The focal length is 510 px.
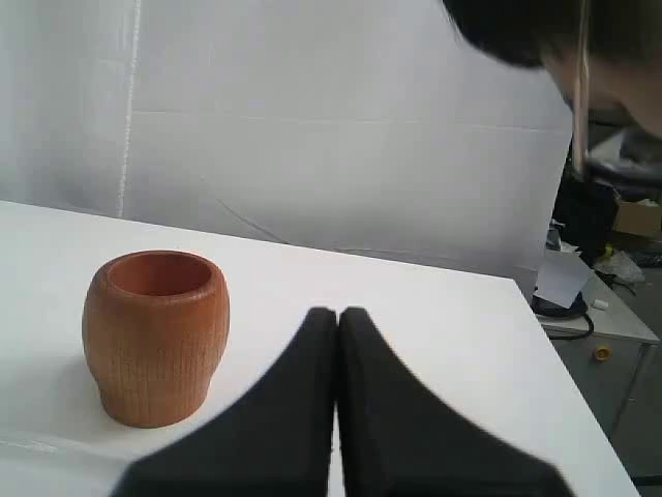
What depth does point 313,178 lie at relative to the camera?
80.3 centimetres

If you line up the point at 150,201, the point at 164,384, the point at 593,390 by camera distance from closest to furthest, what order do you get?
1. the point at 164,384
2. the point at 150,201
3. the point at 593,390

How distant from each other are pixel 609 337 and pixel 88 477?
0.937 meters

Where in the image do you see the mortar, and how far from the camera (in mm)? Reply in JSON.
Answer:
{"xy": [156, 335], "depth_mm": 351}

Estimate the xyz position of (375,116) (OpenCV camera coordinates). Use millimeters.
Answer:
(68, -167, 761)

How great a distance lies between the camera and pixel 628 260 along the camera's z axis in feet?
10.494

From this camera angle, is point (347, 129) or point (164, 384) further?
point (347, 129)

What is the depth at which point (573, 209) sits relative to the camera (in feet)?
10.522

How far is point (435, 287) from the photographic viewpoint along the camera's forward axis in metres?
0.677

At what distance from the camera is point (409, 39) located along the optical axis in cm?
72.1

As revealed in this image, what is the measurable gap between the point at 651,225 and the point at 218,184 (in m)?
3.311

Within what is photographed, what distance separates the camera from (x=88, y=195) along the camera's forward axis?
2.715ft

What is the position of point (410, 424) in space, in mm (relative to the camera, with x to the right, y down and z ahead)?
(11, 26, 68)

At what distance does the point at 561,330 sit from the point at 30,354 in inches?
34.23

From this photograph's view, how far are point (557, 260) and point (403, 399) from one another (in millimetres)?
1293

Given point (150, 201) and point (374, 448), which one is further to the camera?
point (150, 201)

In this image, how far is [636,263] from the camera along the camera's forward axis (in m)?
3.199

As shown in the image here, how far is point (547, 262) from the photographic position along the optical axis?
1.211 m
